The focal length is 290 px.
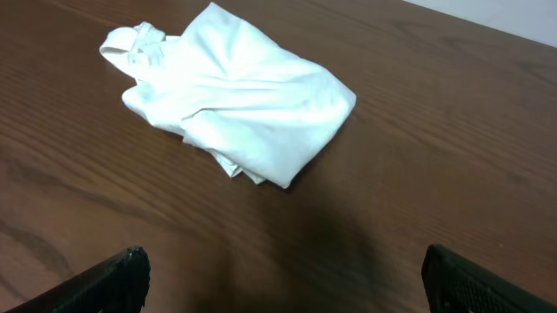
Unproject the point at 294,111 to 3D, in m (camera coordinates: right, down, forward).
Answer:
(0.013, -0.037, 0.235)

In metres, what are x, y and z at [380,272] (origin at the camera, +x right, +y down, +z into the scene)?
(0.074, 0.085, 0.209)

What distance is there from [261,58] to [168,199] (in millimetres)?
147

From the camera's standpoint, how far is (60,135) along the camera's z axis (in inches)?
9.74

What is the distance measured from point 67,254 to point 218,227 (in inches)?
3.92

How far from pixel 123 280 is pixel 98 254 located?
0.456 ft

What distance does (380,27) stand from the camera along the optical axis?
1.436 feet

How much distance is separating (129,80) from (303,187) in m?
0.213

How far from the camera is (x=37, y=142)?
9.46 inches

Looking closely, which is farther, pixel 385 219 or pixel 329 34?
pixel 329 34

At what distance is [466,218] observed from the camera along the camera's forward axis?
0.805ft

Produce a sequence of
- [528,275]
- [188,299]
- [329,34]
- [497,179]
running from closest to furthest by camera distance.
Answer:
[188,299] → [528,275] → [497,179] → [329,34]

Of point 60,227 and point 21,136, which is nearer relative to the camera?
point 60,227

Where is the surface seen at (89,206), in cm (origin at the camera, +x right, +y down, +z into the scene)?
(-14.0, 3.7, 21.2)

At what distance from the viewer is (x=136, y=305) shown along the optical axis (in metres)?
0.088

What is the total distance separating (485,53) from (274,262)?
0.449 metres

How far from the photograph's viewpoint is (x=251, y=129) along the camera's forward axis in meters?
0.213

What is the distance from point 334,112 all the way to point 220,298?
0.168m

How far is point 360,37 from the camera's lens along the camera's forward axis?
0.410 meters

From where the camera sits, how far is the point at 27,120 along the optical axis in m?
0.253

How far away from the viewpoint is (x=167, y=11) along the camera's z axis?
1.279 feet

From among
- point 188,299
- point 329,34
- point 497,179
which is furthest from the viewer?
point 329,34

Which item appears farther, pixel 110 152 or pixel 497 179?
pixel 497 179
